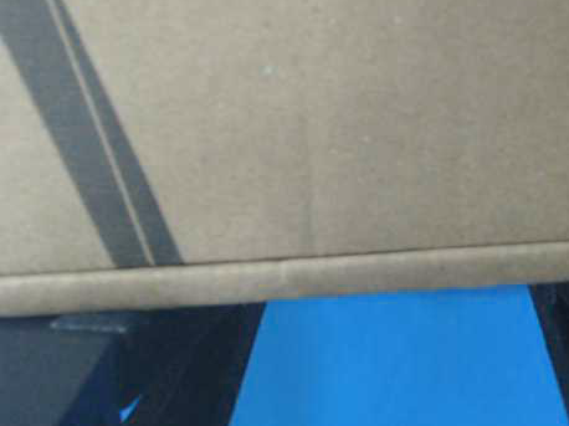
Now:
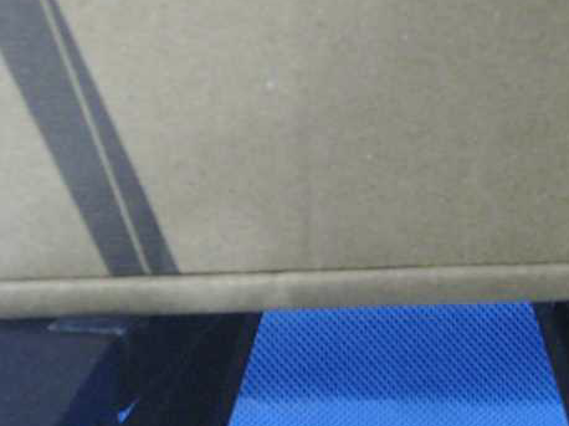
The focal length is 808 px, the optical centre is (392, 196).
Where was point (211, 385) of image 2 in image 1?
on the gripper
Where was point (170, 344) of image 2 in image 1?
on the gripper
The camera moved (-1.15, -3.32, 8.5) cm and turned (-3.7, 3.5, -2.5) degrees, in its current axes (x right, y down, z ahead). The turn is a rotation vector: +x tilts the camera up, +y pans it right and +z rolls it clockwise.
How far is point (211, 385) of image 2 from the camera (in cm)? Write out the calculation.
Same point in image 1: it moves with the camera, so can't triangulate
Depth by eye ~ 12.4 cm
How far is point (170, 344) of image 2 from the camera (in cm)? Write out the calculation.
Same point in image 1: it moves with the camera, so can't triangulate
Depth by eye ~ 10.3 cm
